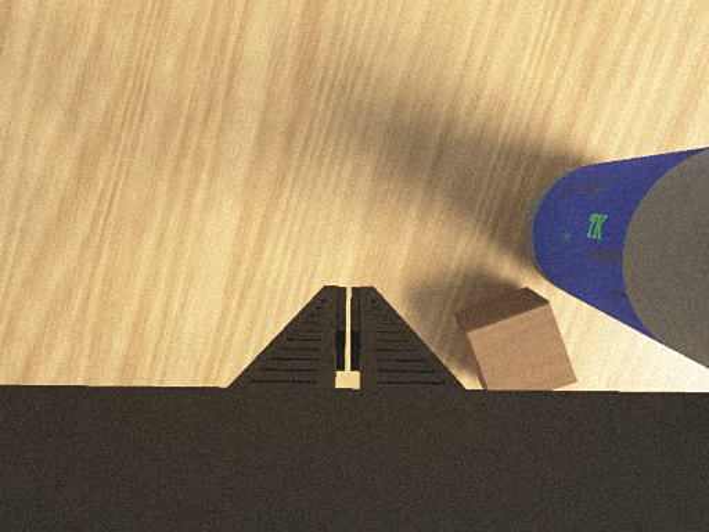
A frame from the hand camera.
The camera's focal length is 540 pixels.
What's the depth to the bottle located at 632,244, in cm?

Depth: 14.2 cm.

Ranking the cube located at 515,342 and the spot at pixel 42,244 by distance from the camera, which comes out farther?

The spot at pixel 42,244.

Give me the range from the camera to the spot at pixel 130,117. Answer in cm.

It's about 25.4 cm away.

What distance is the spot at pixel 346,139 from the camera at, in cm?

The camera is 25.0 cm from the spot at pixel 346,139.

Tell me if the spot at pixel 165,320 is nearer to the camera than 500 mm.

Yes

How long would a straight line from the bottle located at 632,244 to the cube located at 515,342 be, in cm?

My estimate is 8.8 cm.

